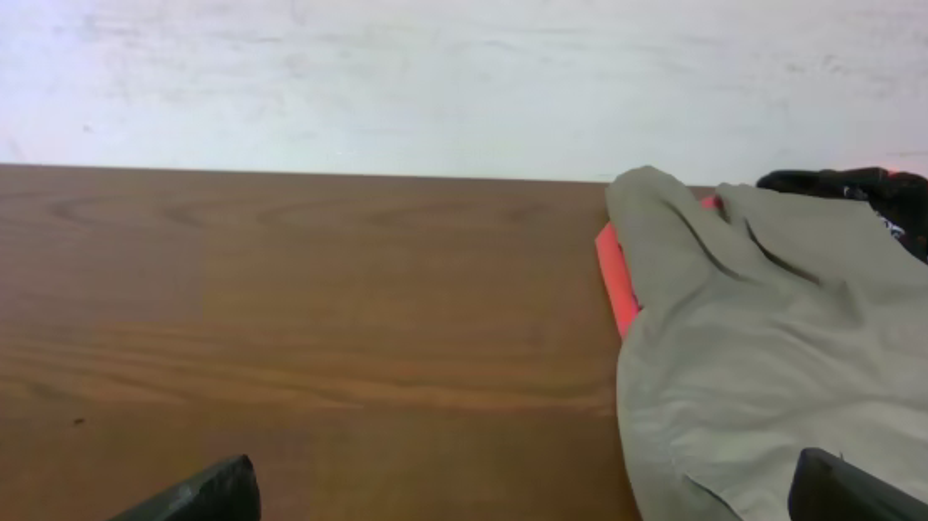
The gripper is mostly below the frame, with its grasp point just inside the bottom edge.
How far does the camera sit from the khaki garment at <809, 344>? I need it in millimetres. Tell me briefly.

343 mm.

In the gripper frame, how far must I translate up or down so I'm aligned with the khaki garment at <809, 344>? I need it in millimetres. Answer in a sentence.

Go 97 mm down.

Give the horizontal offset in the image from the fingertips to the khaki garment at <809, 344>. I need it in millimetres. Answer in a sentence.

My estimate is 183 mm to the right.

